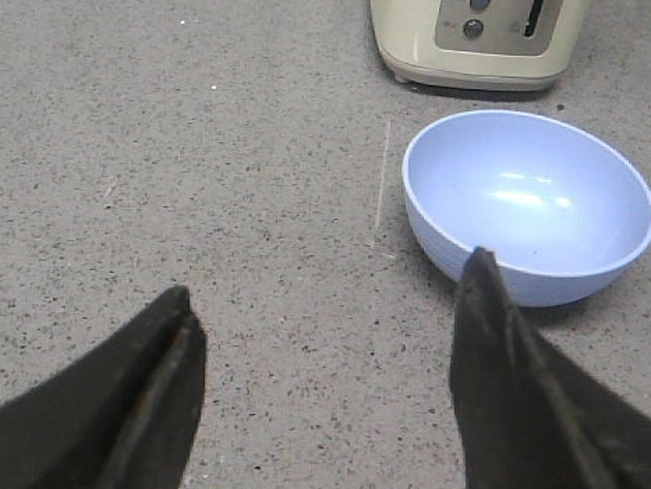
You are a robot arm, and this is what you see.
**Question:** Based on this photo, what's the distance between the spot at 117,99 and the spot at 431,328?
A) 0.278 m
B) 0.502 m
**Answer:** A

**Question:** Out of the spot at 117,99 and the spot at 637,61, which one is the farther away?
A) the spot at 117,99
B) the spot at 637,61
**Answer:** B

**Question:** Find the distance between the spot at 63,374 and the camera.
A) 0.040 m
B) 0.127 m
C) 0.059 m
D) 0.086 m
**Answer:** D

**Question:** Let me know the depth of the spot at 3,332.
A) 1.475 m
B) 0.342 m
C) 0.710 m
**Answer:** B

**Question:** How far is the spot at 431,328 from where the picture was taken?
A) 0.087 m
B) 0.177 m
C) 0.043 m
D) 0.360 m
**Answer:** D

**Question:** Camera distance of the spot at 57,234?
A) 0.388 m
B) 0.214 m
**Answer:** A

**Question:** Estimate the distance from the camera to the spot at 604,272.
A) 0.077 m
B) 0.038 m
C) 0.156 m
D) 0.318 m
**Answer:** D

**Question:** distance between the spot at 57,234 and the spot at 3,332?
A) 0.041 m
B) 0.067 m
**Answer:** B

